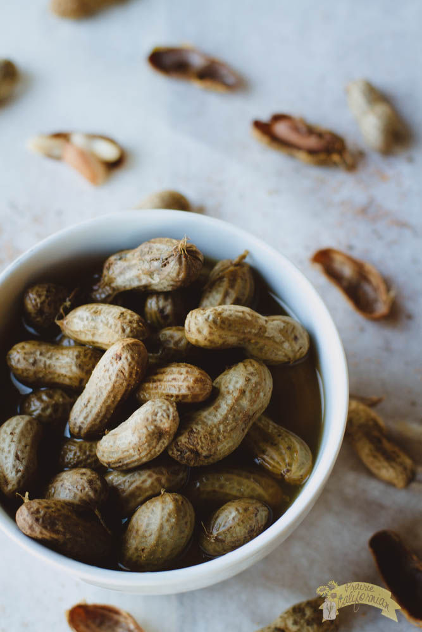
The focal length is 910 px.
Looking at the cracked peanut shell at 304,140 and the boiled peanut at 248,333, the camera sits closer to the boiled peanut.
Measured end to end, the cracked peanut shell at 304,140 is approximately 2 inches.
